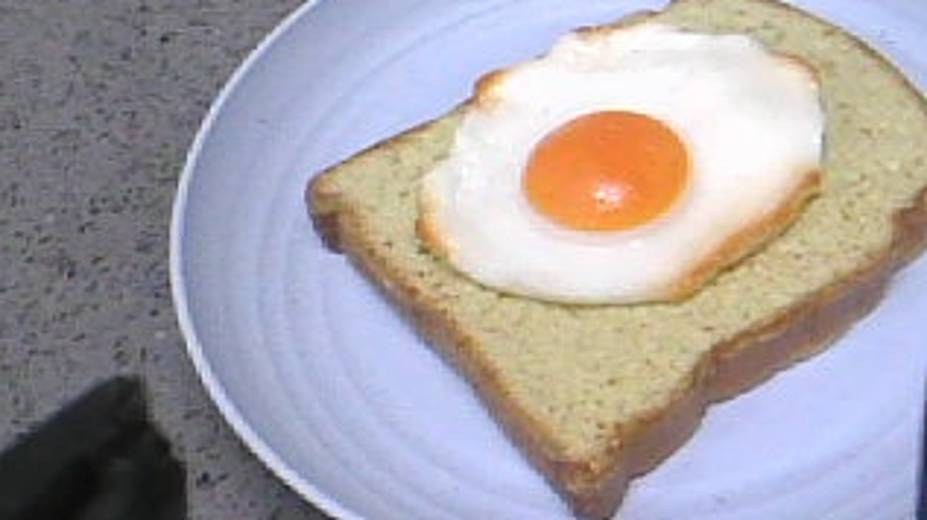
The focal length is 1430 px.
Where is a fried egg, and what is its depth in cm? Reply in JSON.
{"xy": [618, 165], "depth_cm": 33.8}
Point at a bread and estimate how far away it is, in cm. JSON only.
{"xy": [598, 390], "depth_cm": 31.2}
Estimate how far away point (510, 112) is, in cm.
36.1
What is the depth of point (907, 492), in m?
0.298
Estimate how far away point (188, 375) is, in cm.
35.1
